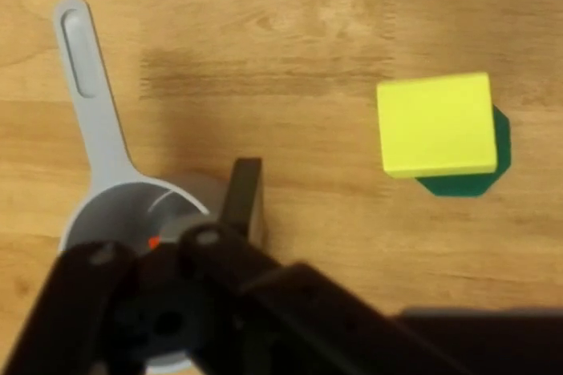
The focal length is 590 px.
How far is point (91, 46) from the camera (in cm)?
26.3
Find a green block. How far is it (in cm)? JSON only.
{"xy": [461, 187], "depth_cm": 20.4}
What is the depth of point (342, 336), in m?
0.08
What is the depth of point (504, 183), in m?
0.28
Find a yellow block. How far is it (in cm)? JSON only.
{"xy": [436, 124], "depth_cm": 17.8}
